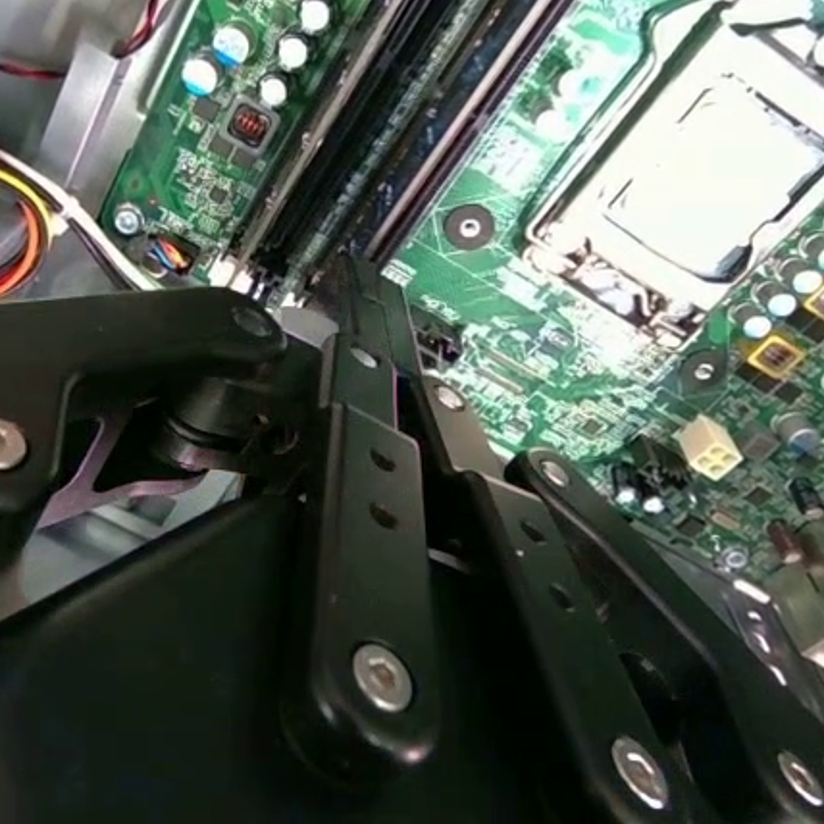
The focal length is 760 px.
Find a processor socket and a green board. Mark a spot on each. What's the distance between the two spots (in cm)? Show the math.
Processor socket: pixel (736, 126), depth ≈ 16.3 cm
Green board: pixel (557, 372), depth ≈ 20.6 cm
Offset in the image plane ≈ 5.9 cm
Depth offset = 20.6 - 16.3 = 4.3 cm
Straight-line distance = √(offset in the image plane² + depth offset²) = √(5.9² + 4.3²) = 7.3 cm
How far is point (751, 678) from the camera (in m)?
0.09
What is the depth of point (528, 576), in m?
0.09
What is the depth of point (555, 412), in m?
0.21
